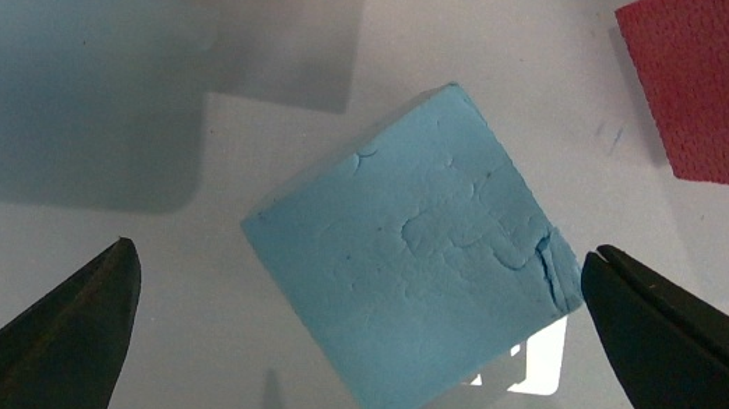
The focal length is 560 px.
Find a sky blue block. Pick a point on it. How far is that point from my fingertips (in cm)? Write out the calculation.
Where the fingertips would meet: pixel (355, 261), depth ≈ 10.2 cm
Sky blue block: pixel (414, 251), depth ≈ 12.8 cm
Ahead = object depth − fingertip depth = 12.8 − 10.2 = 2.6 cm
Right of the fingertips ≈ 1.6 cm
Down from the fingertips ≈ 0.3 cm
Straight-line distance = √(ahead² + right² + down²) = √(2.6² + 1.6² + 0.3²) = 3.1 cm
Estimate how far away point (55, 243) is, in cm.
19.8
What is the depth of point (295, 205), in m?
0.130
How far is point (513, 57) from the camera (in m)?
0.186
